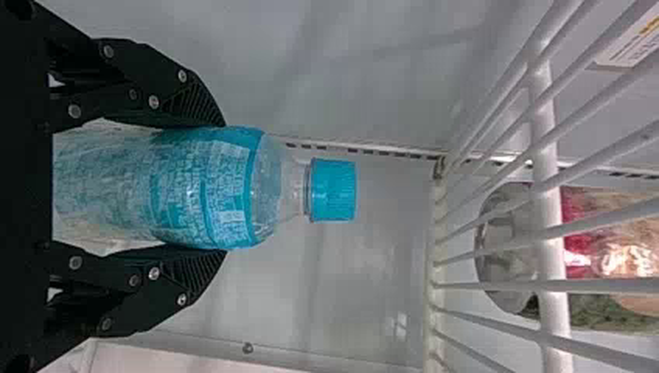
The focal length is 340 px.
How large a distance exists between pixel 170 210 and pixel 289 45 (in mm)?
105

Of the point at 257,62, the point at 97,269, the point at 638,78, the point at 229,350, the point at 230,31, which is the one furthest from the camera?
the point at 229,350

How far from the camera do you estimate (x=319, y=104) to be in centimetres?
24.1

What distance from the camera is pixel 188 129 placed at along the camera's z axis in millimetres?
160

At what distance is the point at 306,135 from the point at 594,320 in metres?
0.227

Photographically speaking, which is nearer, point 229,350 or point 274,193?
point 274,193

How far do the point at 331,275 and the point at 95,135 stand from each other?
21.3cm

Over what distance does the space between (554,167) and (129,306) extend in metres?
0.159

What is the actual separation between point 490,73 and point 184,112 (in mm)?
161

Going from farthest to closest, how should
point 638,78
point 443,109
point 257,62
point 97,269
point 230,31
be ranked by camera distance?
point 443,109 → point 257,62 → point 230,31 → point 97,269 → point 638,78

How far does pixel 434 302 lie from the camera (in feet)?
0.858

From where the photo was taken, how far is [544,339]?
109 millimetres

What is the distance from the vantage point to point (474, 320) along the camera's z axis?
0.172 metres

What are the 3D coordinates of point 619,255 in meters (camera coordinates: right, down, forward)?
(0.113, 0.028, 0.132)

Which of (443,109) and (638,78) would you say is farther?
(443,109)

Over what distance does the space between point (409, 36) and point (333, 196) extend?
0.088m

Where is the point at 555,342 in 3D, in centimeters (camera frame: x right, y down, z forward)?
(6.9, 4.9, 10.4)

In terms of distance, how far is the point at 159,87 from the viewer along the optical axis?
0.137 m

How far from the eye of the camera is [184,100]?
0.502 feet

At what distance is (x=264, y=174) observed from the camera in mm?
156

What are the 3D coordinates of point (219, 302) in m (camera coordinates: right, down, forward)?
(-0.105, 0.108, 0.309)

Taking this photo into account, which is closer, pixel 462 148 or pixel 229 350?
pixel 462 148

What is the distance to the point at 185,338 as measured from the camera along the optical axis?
304 millimetres
